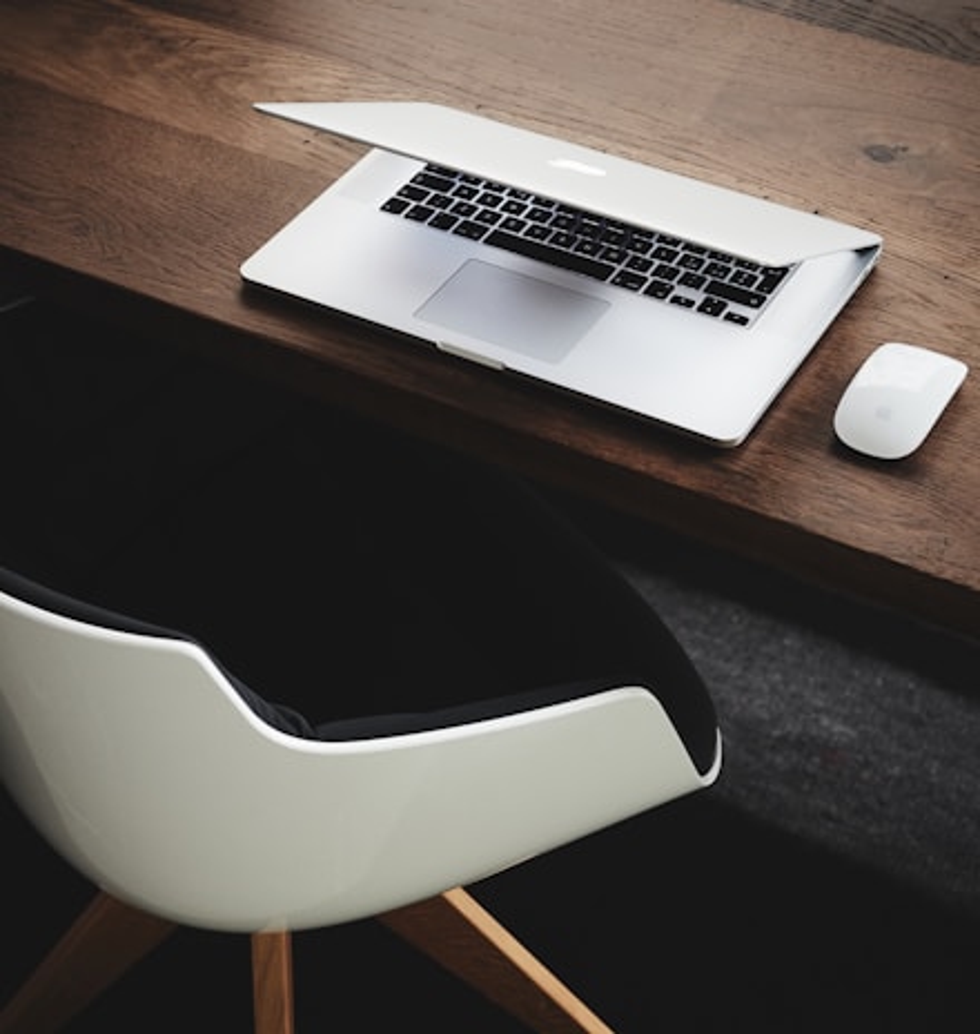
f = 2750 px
Okay, and how long is the laptop trackpad at 513,310 (cm)?
Answer:
11 cm
Teleop here, how wide is the apple magic mouse at 896,400 so I can set the jaws (cm)?
Answer:
6 cm
How long is the laptop keyboard at 591,246 in actual size (cm)?
Answer:
26 cm
What's the biggest dimension of the black keyboard key at 551,255 (cm)?
Answer:
9 cm
Can you estimate how far the laptop at 566,264 is from the laptop trackpad at 513,310 (cm)?
Answer:
6 cm
What's the camera depth reading for the black keyboard key at 551,255 (cm)?
Answer:
184 cm
